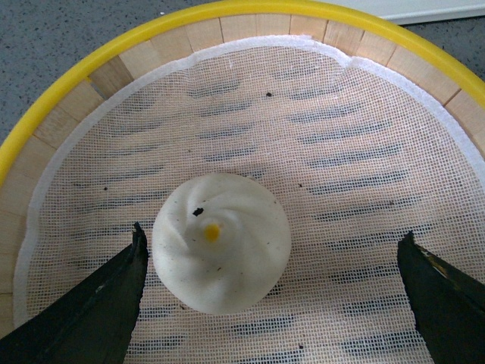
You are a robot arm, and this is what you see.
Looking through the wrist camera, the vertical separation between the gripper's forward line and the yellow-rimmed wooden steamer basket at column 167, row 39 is 6 cm up.
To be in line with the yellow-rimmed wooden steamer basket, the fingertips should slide 5 cm left.
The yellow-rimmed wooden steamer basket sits 15 cm from the camera.
